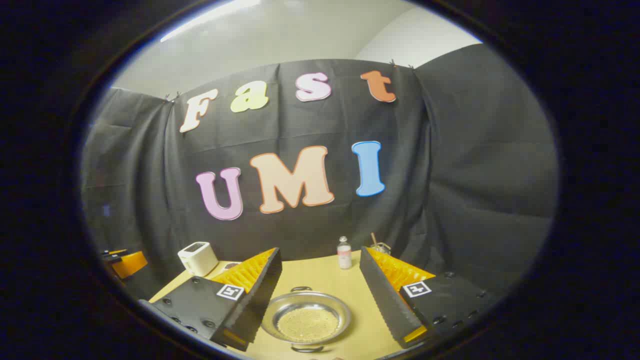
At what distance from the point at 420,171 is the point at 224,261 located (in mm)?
1299

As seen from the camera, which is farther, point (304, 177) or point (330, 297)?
point (304, 177)

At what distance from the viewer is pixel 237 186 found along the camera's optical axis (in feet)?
2.33

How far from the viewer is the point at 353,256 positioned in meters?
0.75

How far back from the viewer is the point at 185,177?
62.5 centimetres

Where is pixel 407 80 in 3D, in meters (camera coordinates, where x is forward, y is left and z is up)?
(0.766, -0.608, 0.814)

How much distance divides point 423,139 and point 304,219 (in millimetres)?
887

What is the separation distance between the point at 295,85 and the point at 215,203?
2.792 feet

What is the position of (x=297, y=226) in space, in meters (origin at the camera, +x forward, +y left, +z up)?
(0.779, 0.114, -0.243)

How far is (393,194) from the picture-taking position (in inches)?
32.11

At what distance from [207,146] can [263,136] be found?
1.023 ft

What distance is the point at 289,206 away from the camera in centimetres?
76.9

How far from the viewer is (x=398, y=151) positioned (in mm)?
824

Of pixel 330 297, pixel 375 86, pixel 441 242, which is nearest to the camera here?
pixel 330 297

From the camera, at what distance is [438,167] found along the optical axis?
0.74 metres

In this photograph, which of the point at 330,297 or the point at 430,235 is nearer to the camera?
the point at 330,297

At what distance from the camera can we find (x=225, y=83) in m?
0.65

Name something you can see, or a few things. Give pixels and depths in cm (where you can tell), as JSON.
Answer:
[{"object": "steel pot", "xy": [306, 317]}, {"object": "bottle", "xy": [343, 253], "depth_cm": 64.9}]
